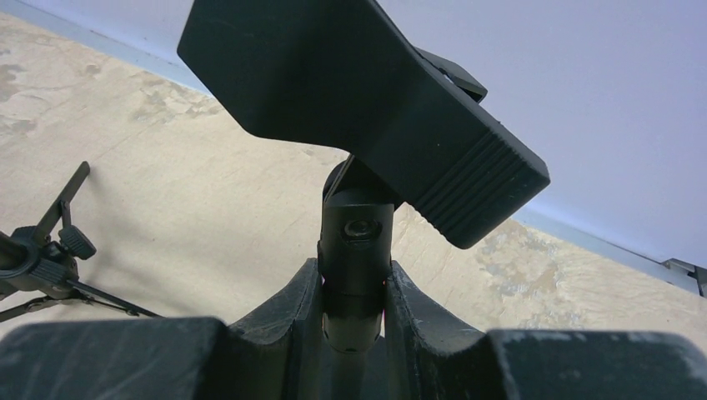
pixel (319, 219) depth (from camera): 0.317 metres
camera distance difference pixel (661, 84) vs pixel (458, 127): 0.171 metres
pixel (47, 219) camera range: 0.220 metres
estimated depth of the empty clip at pixel (358, 108): 0.078 metres
